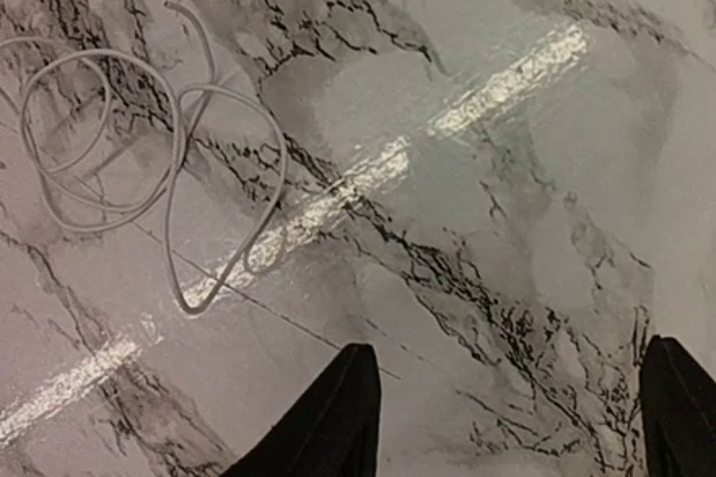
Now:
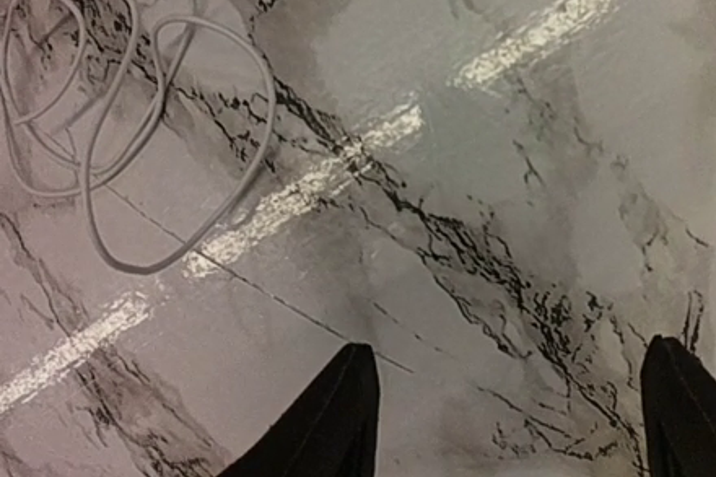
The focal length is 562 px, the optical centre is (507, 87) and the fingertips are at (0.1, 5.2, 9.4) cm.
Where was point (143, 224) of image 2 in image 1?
[165, 254]
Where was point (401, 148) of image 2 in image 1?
[386, 189]
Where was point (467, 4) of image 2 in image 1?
[440, 68]
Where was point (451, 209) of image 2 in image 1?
[429, 239]
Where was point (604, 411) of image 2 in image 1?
[566, 411]
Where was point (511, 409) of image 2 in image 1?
[485, 410]
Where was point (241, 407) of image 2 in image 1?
[250, 414]
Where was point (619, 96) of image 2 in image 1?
[568, 142]
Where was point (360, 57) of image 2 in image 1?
[351, 113]
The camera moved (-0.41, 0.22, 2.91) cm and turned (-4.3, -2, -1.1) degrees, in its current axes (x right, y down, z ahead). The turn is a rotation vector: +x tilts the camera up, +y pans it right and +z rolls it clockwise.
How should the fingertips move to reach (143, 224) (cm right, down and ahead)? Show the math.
In image 1: (165, 254)
Lens distortion: large, but it has little effect on this depth
Without the rotation = (165, 254) rotated by (4.3, 2, 1.1) degrees = (195, 200)
Shift in x = 195 - 143 = 52 px
Pixels from centre = 195 - 507 = -312 px
Depth = (focal length * move right - pixels from centre * move ahead) / shift = (562 * (-0.41) - (-312) * 2.91) / 52 = (-230.42 - (-907.92)) / 52 = 677.5 / 52 = 13.0 cm
Right of the camera ~ -10.1 cm
Down from the camera ~ 3.8 cm
Offset = (right, down, depth) - fingertips = (-10.1, 3.8, 13.0) - (0.1, 5.2, 9.4) = (-10.2, -1.4, 3.6) cm
Between the fingers? no
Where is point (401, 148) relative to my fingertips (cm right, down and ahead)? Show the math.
In image 1: (386, 189)
Lens distortion: small
Without the rotation = (386, 189) rotated by (4.3, 2, 1.1) degrees = (406, 143)
Shift in x = 406 - 401 = 5 px, too small to triangulate
Depth by eye ~ 13.7 cm
Right of the camera = (x - centre x) * depth / focal length = (401 - 507) * 13.7 / 562 = -2.6 cm
Down from the camera = (y - centre y) * depth / focal length = (148 - 87) * 13.7 / 562 = 1.5 cm
Offset = (right, down, depth) - fingertips = (-2.6, 1.5, 13.7) - (0.1, 5.2, 9.4) = (-2.7, -3.7, 4.3) cm
Between the fingers? no
